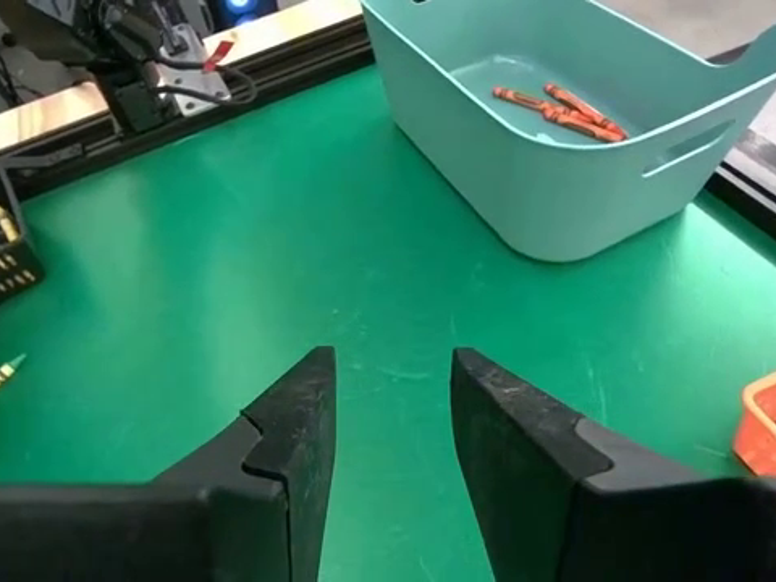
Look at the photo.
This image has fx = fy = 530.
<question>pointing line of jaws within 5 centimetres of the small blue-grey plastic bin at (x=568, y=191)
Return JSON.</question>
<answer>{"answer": false}</answer>
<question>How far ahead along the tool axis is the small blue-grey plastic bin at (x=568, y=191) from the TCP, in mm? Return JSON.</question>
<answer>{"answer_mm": 196}</answer>
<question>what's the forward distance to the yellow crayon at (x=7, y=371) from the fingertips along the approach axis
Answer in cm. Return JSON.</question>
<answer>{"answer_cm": 23.4}</answer>
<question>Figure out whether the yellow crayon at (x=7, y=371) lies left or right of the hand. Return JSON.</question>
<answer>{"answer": "left"}</answer>
